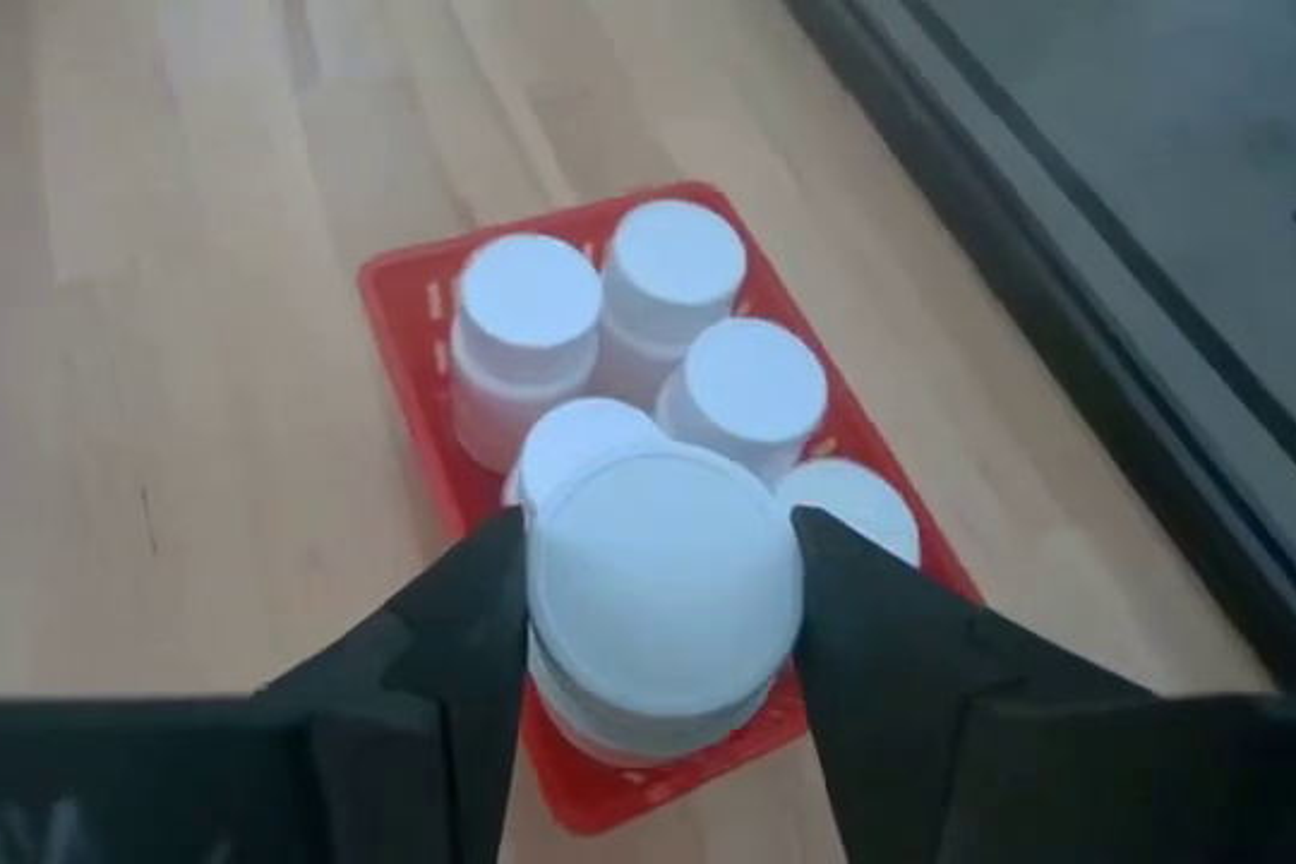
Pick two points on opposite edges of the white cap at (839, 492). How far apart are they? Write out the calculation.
Actual size ≈ 3.1 cm
Edges: (793, 470), (918, 530)
Apparent size = sqrt((918 - 793)^2 + (530 - 470)^2) = 139 px
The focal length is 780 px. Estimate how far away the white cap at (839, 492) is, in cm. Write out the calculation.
Depth = focal length * actual size / apparent size = 780 * 3.1 / 139 = 17.4 cm
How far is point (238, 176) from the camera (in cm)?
29.6
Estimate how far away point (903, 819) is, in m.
0.070
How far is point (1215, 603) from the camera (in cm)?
25.3
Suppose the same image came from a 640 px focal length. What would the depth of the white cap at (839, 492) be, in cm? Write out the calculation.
Depth = focal length * actual size / apparent size = 640 * 3.1 / 139 = 14.3 cm
